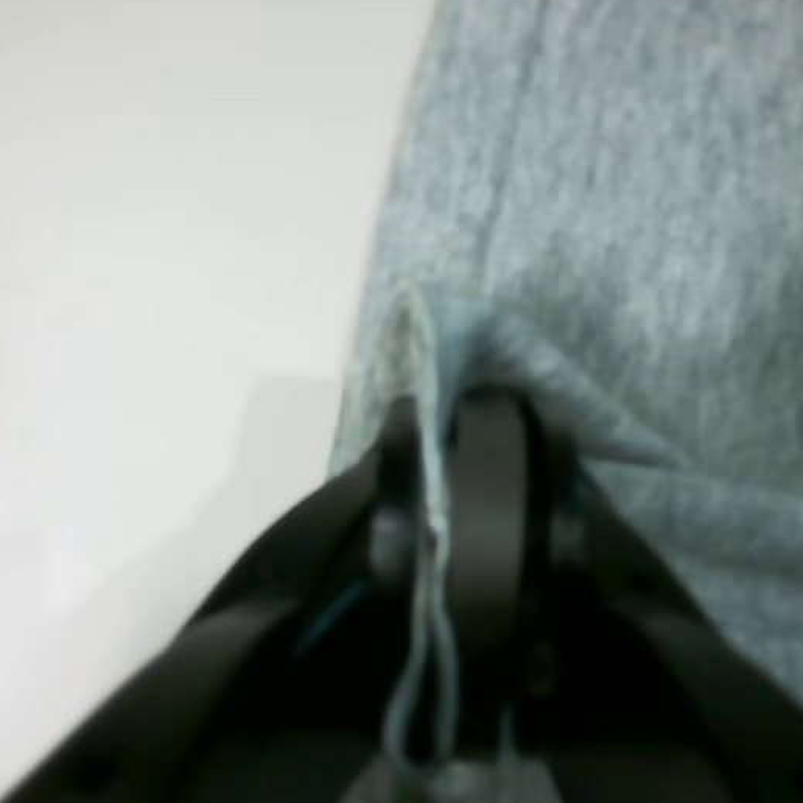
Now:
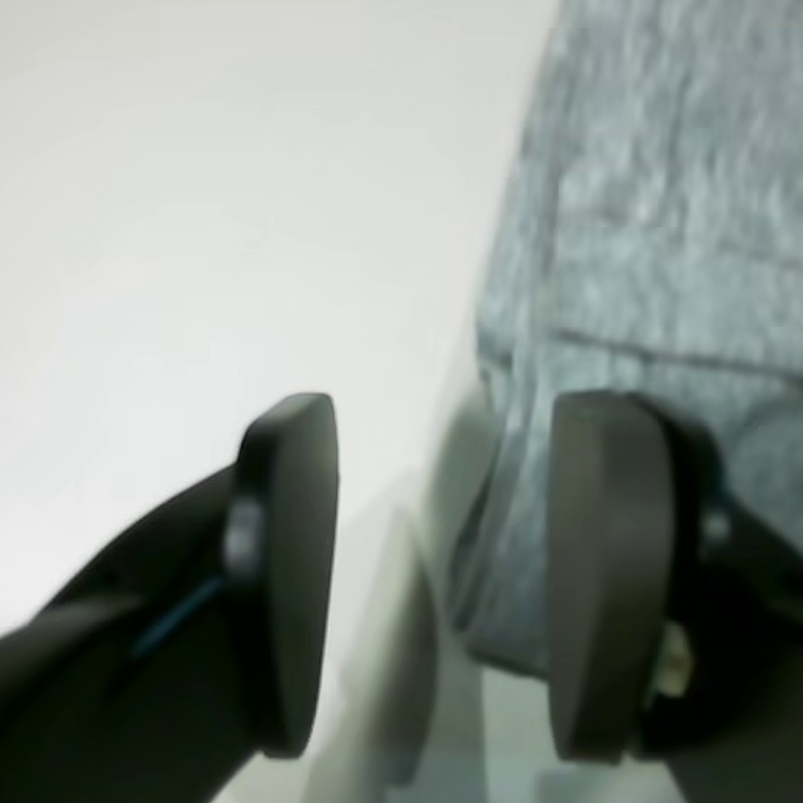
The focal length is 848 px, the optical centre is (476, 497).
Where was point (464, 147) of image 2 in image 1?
[332, 172]
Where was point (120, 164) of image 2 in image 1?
out of view
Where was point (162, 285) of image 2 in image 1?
[3, 330]
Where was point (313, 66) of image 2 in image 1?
[164, 79]
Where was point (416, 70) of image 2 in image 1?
[278, 85]
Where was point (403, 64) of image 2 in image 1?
[264, 78]
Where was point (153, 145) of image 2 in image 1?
out of view
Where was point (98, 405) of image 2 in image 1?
out of view
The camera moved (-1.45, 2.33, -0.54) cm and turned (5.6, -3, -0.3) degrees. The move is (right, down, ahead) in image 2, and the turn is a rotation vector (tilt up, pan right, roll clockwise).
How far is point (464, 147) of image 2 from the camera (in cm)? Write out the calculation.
In image 1: (332, 172)
Lens distortion: small
Without the rotation = (332, 172) rotated by (-5.6, 3, 0.3) degrees = (383, 265)
Parallax in y = 265 - 147 = 118 px
Pixels from centre = 265 - 497 = -232 px
Depth = (focal length * move down - pixels from centre * move ahead) / parallax = (848 * 2.33 - (-232) * (-0.54)) / 118 = (1975.84 - 125.28) / 118 = 1850.56 / 118 = 15.7 cm
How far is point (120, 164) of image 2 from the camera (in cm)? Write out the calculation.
In image 1: out of view, so can't triangulate
Estimated depth ~ 15.1 cm
